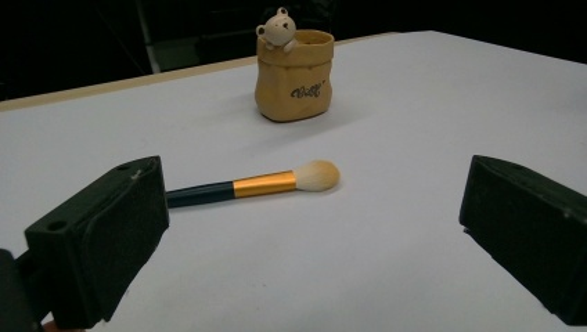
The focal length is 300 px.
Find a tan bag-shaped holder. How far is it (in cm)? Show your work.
Location: (294, 87)
Edges: (294, 47), (294, 119)
Span in the image = 119 - 47 = 72 px
True span ≈ 6.9 cm
Distance from the camera = focal length * true span / span in the image = 300 * 6.9 / 72 = 28.8 cm
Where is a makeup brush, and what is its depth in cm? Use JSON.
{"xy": [314, 176], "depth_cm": 22.4}
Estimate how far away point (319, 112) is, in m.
0.322
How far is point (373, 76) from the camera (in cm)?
42.0
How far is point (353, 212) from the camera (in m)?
0.207
